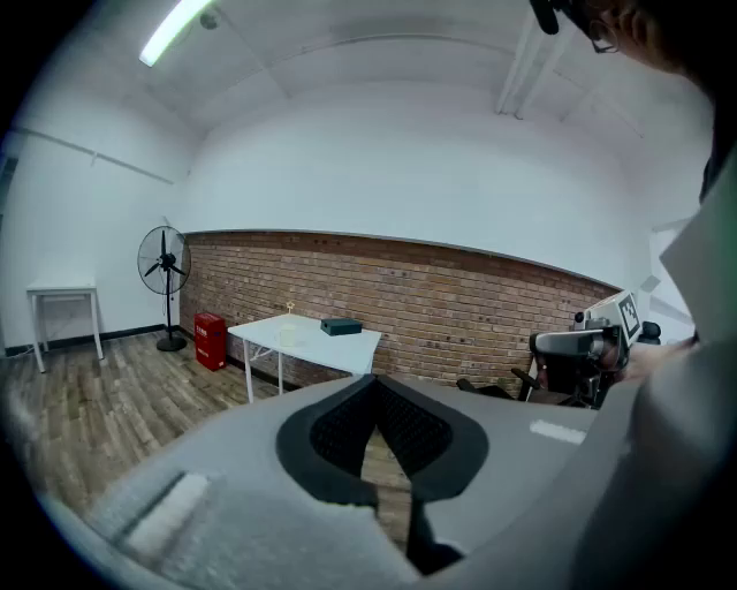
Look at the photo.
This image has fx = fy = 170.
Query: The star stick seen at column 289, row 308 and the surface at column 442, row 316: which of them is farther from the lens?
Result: star stick seen at column 289, row 308
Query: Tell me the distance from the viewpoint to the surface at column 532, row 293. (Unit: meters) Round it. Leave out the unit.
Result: 1.0
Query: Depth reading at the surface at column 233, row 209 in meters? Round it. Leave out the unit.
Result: 1.3
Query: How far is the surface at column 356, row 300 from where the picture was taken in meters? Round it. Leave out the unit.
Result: 1.3
